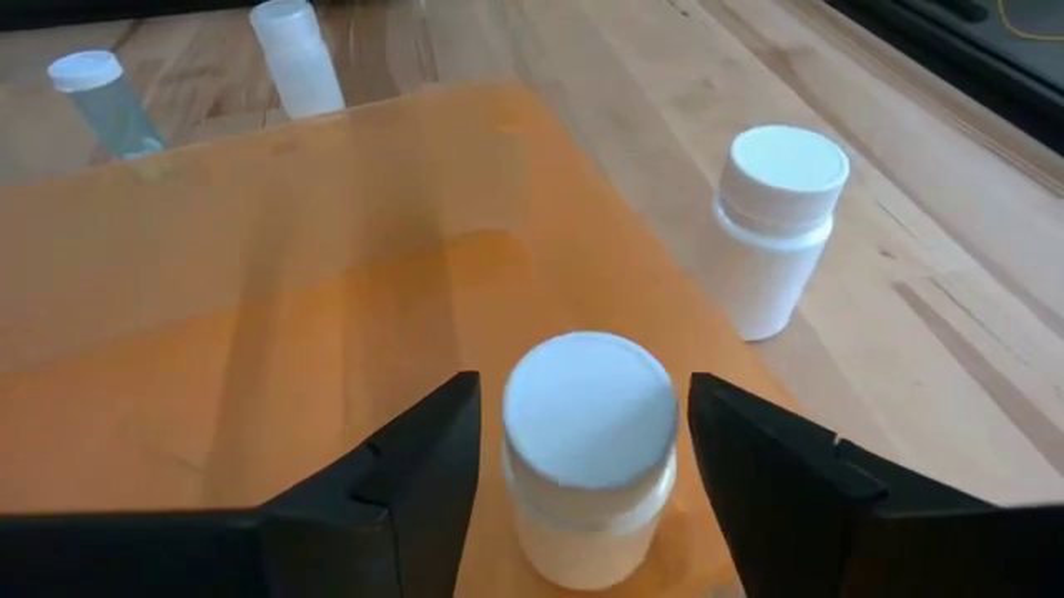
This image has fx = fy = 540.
Report the depth value at the white cap at pixel (785, 175).
Answer: 0.157 metres.
How wide is the white cap at pixel (785, 175) where the fingers would close on it?
Answer: 0.032 metres.
